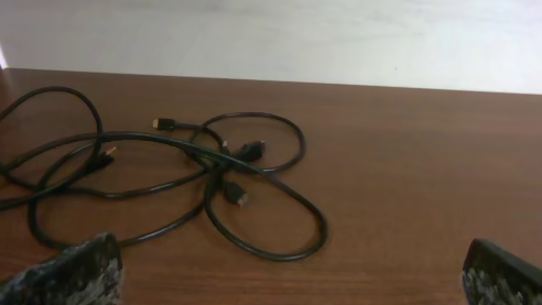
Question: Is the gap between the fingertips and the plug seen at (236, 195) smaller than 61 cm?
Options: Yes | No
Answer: Yes

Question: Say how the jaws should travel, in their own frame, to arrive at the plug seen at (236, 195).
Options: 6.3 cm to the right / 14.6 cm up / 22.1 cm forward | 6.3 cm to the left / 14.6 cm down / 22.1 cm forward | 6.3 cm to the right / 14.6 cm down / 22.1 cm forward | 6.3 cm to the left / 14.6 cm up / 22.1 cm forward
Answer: 6.3 cm to the left / 14.6 cm down / 22.1 cm forward

